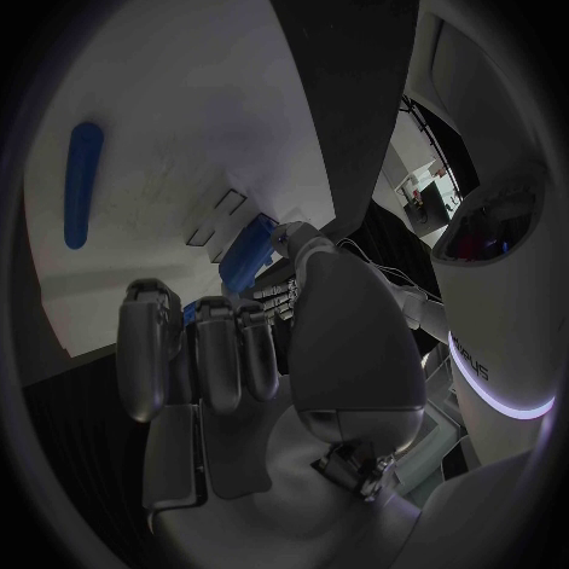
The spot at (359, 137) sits 0.13 m from the camera.
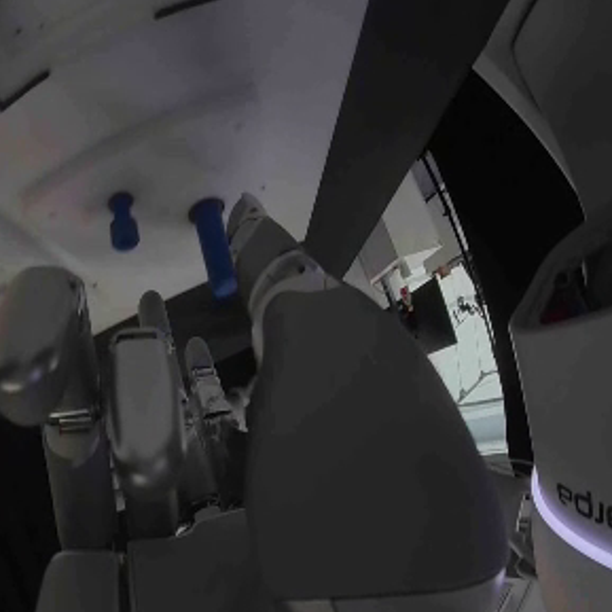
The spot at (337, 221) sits 0.28 m from the camera.
